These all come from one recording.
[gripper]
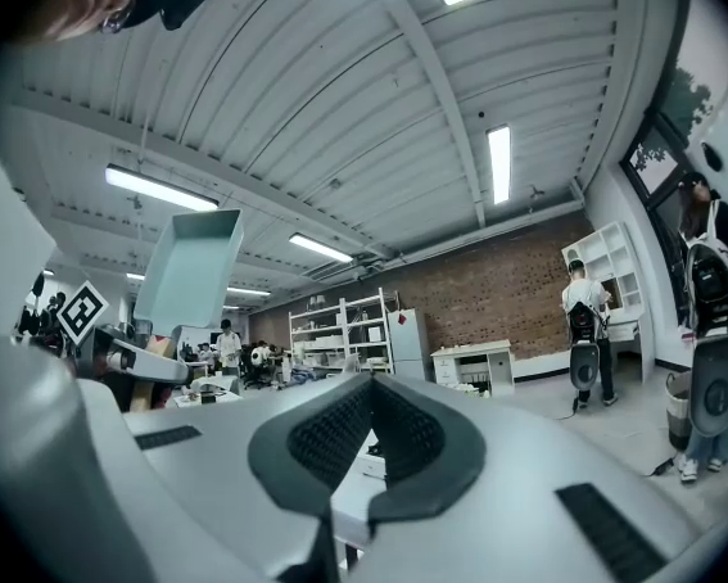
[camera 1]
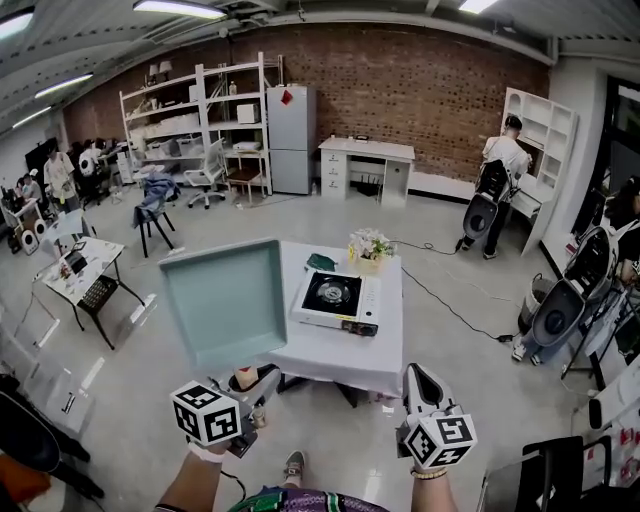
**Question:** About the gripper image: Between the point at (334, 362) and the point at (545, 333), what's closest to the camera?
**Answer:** The point at (545, 333)

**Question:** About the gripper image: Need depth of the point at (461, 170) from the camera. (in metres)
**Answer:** Around 1.98 meters

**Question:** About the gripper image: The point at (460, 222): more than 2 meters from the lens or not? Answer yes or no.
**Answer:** Yes

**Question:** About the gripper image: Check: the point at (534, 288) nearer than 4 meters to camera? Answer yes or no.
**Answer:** Yes

